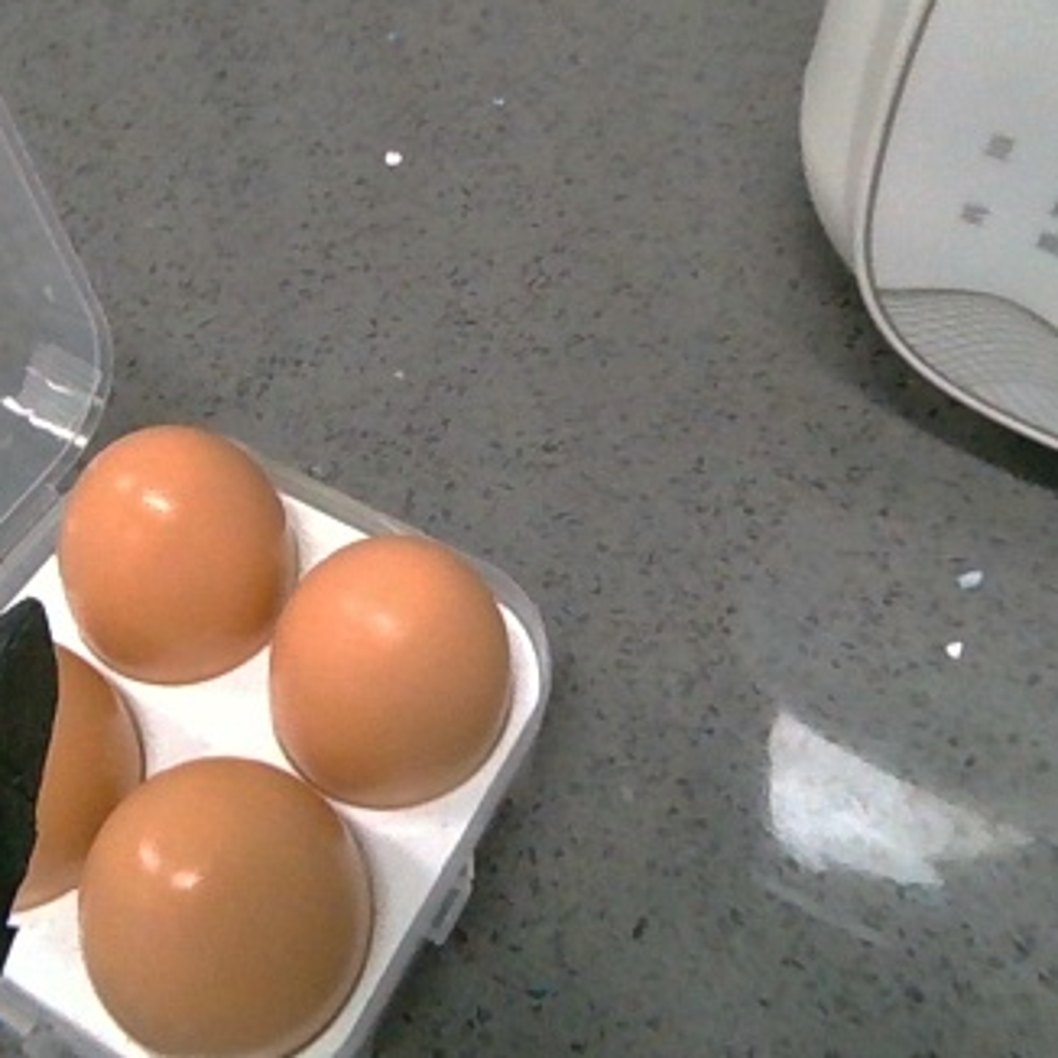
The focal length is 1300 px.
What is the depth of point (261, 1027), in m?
0.186
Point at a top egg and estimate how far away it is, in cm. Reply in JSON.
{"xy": [176, 550], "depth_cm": 22.5}
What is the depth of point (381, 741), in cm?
21.1
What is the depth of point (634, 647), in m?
0.270
